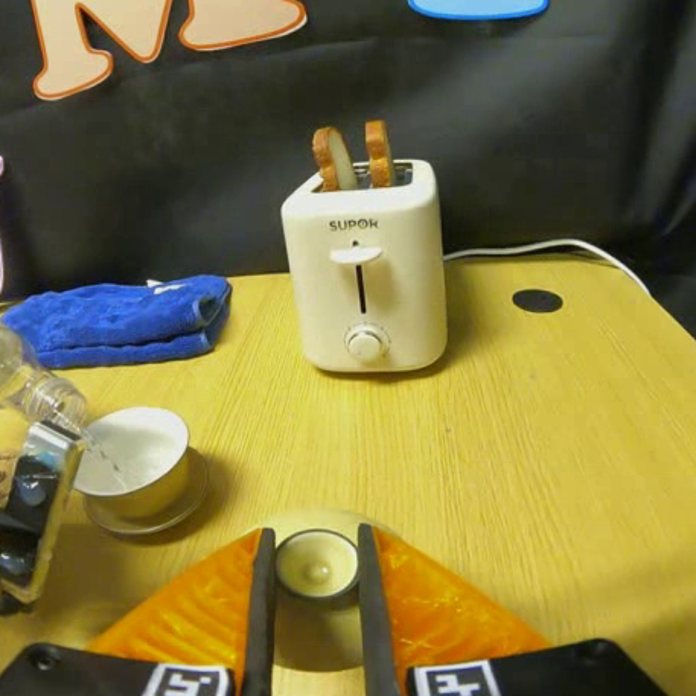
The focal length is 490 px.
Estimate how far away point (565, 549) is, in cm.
22.3
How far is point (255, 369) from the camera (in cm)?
45.6
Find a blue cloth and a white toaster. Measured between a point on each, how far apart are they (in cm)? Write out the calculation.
Blue cloth: pixel (92, 326), depth ≈ 52.9 cm
White toaster: pixel (361, 235), depth ≈ 34.6 cm
Difference in the image plane ≈ 30.6 cm
Depth difference = 52.9 - 34.6 = 18.3 cm
Straight-line distance = √(difference in the image plane² + depth difference²) = √(30.6² + 18.3²) = 35.7 cm
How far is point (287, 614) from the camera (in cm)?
11.9
